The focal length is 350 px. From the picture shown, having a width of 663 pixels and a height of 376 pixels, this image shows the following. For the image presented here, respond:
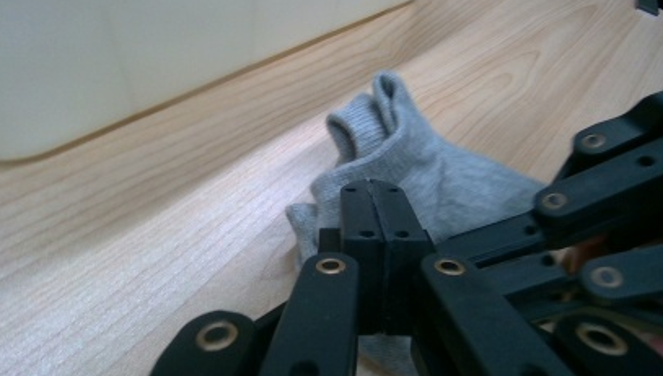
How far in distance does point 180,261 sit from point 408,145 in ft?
0.264

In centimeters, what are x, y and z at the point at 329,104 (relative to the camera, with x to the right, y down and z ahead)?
(-0.1, -4.1, 17.3)

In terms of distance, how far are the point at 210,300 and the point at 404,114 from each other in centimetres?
8.1

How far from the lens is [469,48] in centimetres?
23.3

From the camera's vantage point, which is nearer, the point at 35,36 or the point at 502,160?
the point at 35,36

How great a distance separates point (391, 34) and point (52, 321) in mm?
217

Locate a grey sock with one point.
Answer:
(445, 178)

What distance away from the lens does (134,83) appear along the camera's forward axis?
0.129m

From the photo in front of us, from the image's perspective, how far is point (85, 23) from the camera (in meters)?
0.103

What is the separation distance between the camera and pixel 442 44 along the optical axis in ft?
0.750

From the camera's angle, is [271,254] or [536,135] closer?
[271,254]

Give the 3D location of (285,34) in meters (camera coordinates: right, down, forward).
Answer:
(-0.022, -0.075, 0.173)

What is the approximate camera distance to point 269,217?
13.0cm

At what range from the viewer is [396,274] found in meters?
0.068

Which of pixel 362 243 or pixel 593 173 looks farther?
pixel 593 173

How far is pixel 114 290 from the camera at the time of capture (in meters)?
0.106

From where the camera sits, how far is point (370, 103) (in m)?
0.104

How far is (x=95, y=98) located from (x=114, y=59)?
0.016m
